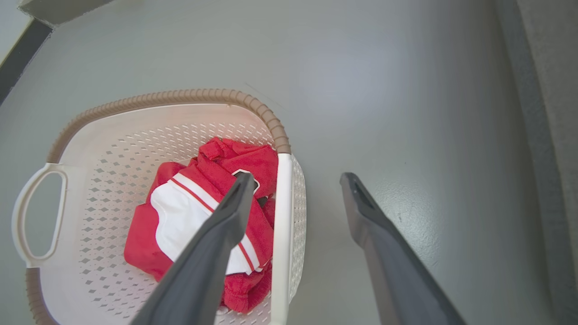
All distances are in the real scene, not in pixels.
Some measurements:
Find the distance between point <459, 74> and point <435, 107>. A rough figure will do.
Approximately 48 mm
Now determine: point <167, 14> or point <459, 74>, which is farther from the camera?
Point <167, 14>
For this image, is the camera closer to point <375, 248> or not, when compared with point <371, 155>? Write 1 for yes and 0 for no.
1
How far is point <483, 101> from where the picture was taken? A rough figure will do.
Approximately 238 mm
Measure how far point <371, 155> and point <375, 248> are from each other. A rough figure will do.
Approximately 214 mm
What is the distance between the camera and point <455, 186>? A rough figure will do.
Approximately 232 mm
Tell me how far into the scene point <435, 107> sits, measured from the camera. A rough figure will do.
Approximately 257 mm
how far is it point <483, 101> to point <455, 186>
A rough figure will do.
Approximately 101 mm
